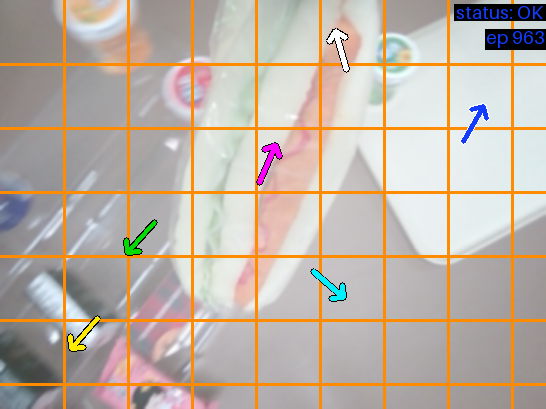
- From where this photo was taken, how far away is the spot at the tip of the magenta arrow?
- About 13.9 centimetres.
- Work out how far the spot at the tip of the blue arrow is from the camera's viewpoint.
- About 57.6 centimetres.
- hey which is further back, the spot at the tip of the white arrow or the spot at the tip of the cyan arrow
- The spot at the tip of the cyan arrow.
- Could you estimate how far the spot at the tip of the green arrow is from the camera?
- About 52.7 centimetres.
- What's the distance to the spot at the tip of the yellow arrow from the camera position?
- About 51.0 centimetres.
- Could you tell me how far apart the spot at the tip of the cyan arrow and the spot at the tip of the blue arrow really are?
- About 28.8 centimetres.
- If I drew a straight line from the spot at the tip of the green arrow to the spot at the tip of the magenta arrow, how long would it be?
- About 42.6 centimetres.
